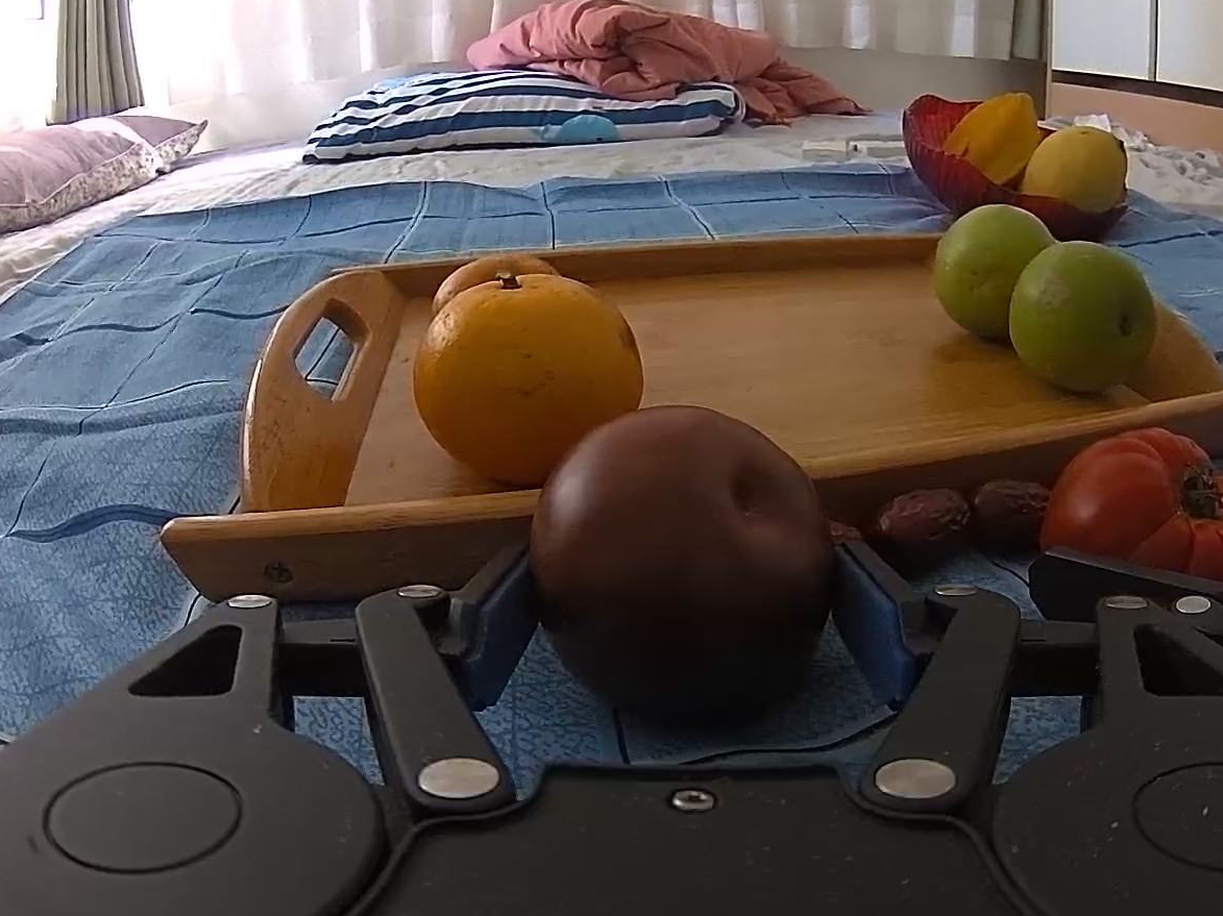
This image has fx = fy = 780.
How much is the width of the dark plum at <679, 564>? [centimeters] 5.3 centimeters
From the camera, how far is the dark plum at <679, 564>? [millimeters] 123 millimeters
